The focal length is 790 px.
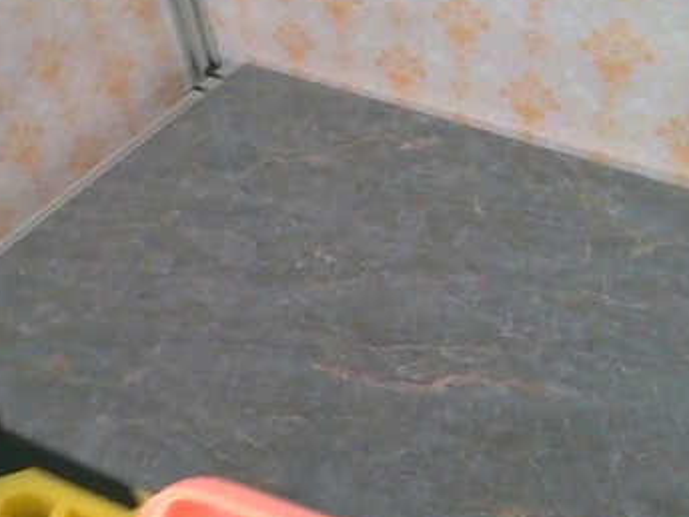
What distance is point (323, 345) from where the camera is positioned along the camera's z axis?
0.611 m

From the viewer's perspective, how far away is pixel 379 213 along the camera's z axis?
2.346 feet

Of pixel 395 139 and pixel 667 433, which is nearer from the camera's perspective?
pixel 667 433

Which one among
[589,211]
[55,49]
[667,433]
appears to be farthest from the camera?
[55,49]

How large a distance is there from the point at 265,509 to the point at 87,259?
62.5 centimetres

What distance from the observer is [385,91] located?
849 millimetres

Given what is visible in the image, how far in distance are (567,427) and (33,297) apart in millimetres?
473

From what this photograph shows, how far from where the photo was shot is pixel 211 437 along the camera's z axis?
1.835 feet

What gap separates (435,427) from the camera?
54.4 centimetres

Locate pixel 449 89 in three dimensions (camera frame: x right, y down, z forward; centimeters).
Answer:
(10.1, -16.4, 79.7)

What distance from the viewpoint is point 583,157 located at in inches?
28.91

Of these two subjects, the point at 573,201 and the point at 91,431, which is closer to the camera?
the point at 91,431

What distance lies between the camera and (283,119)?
849mm

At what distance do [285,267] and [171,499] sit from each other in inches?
21.02

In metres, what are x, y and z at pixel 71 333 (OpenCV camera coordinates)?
(-0.237, 0.065, 0.657)

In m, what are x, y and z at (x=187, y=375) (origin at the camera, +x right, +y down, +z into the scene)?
(-0.124, 0.092, 0.606)

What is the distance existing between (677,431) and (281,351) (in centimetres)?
28.3

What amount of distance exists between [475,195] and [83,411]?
0.385 meters

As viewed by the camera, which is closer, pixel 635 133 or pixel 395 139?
pixel 635 133

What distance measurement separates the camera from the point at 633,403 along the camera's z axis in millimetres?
540

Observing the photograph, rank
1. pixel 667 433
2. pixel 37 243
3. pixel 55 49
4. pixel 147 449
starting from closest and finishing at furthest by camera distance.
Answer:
1. pixel 667 433
2. pixel 147 449
3. pixel 37 243
4. pixel 55 49

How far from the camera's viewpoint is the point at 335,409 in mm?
564

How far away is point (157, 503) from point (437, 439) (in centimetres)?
40.6
